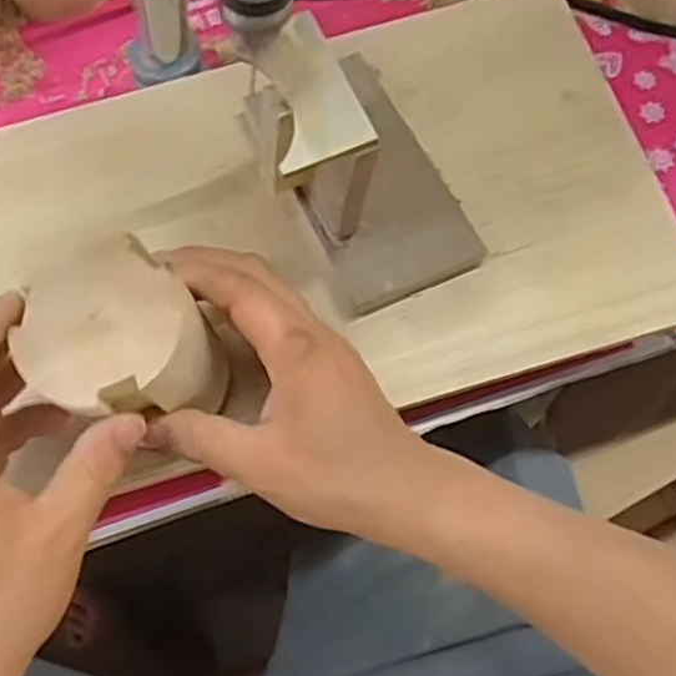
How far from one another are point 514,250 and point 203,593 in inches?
29.51

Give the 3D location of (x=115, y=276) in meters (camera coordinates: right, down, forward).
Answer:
(-0.096, -0.026, 0.321)

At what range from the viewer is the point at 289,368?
332 mm

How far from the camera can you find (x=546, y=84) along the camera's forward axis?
19.68 inches

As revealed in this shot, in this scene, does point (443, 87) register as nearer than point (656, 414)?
Yes

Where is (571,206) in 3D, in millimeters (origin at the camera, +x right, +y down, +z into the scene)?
(129, -72, 475)

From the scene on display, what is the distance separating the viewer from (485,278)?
1.510ft

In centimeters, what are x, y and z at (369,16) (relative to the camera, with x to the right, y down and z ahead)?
(1.7, -21.1, 55.0)

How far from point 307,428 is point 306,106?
0.15 m

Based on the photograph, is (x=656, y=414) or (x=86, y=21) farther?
(x=656, y=414)

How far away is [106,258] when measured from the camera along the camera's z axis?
1.064 feet

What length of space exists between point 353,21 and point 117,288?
0.31m

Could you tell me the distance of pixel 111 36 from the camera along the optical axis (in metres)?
0.53

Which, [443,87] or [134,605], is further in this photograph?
[134,605]

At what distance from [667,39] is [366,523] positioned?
406mm

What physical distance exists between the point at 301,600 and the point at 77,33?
42.9 centimetres

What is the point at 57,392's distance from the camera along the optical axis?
305 millimetres

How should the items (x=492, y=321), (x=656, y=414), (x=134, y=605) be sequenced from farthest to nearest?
(x=134, y=605) > (x=656, y=414) > (x=492, y=321)

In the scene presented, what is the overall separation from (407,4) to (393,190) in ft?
0.56

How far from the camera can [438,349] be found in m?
0.45

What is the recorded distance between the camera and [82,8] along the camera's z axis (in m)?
0.52

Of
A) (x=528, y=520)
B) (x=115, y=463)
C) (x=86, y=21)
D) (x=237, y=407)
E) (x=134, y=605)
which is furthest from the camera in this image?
(x=134, y=605)

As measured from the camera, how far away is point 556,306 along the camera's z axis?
1.512 feet
